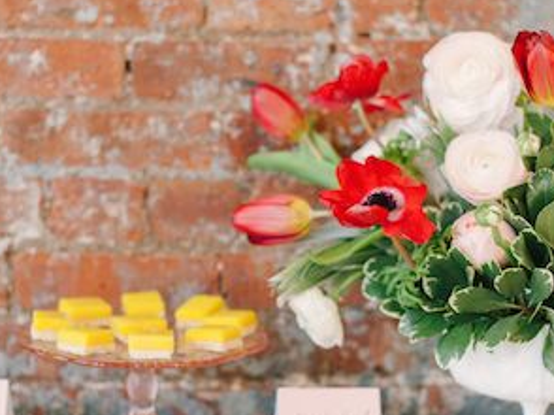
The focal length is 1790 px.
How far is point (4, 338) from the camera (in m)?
1.81
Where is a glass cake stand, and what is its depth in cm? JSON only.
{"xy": [149, 389], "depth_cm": 171.4}
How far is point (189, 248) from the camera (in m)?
1.80
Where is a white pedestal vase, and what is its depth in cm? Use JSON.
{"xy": [541, 385], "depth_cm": 160.3}
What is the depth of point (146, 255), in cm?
180.0
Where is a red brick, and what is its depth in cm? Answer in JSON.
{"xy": [16, 66], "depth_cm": 176.1}
